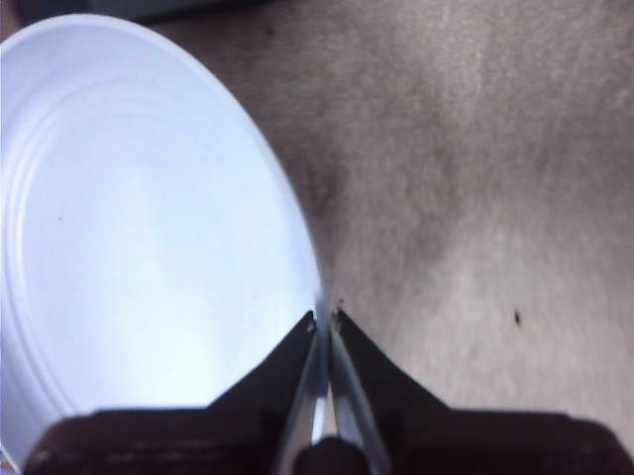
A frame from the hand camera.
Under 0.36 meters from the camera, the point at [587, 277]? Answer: yes
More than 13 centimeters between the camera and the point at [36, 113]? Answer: yes
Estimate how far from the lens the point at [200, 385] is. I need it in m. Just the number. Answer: 0.178
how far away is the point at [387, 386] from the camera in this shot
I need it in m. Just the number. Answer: 0.087
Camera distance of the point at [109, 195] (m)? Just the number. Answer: 0.183
